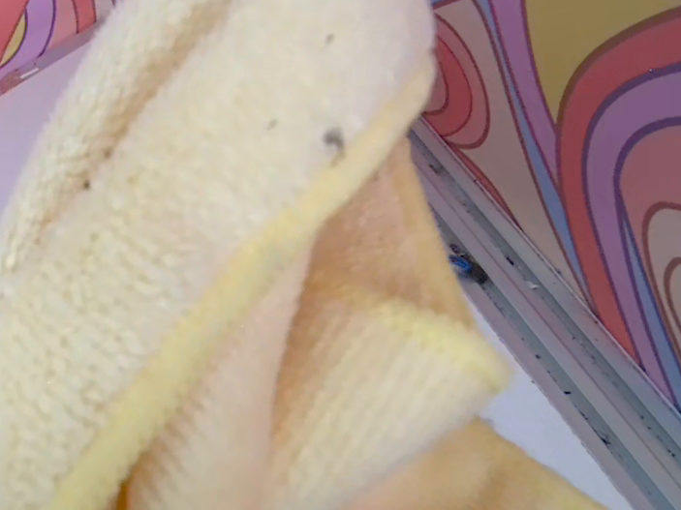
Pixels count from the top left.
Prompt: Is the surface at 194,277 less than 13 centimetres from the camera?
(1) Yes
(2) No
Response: (1) Yes

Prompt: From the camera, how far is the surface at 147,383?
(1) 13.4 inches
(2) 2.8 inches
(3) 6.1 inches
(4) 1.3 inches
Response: (2) 2.8 inches

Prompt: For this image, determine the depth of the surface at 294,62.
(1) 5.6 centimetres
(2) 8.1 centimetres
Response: (2) 8.1 centimetres

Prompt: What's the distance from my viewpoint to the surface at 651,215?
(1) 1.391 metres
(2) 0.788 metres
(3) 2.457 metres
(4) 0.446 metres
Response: (4) 0.446 metres

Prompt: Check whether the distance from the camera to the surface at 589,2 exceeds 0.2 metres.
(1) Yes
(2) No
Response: (1) Yes

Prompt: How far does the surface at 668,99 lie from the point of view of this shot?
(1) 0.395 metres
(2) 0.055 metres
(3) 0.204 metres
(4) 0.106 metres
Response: (1) 0.395 metres

